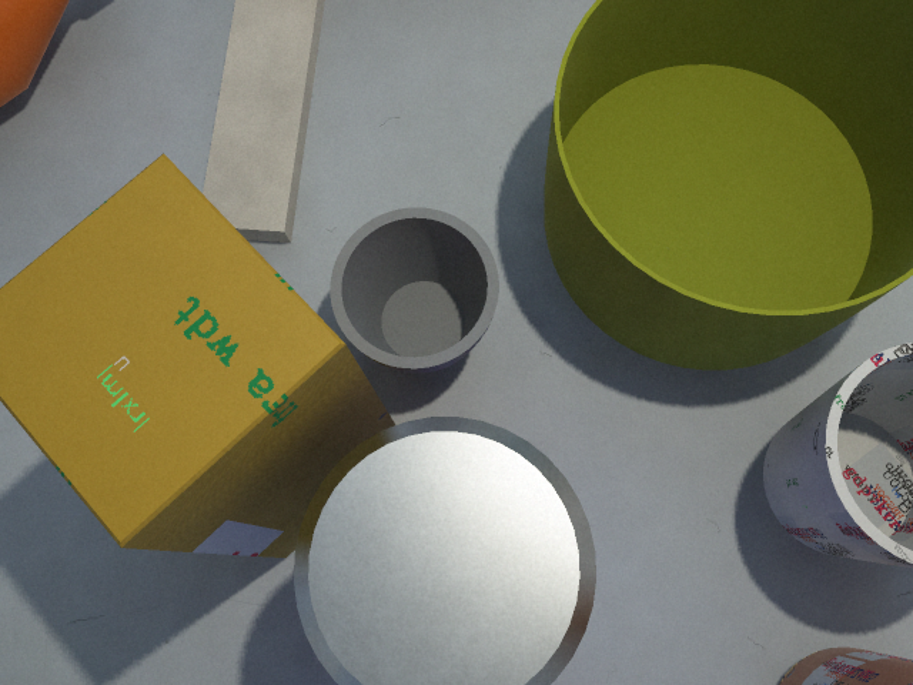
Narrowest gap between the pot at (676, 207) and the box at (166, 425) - 0.080 meters
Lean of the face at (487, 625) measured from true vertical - 90 degrees
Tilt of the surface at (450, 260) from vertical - 13 degrees
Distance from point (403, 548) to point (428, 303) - 0.149 meters
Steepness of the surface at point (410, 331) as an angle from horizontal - 0 degrees
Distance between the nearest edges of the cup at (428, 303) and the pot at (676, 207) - 0.025 meters
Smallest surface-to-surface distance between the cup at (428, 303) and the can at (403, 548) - 0.029 meters
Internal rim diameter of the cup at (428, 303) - 0.048 meters
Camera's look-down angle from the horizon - 75 degrees
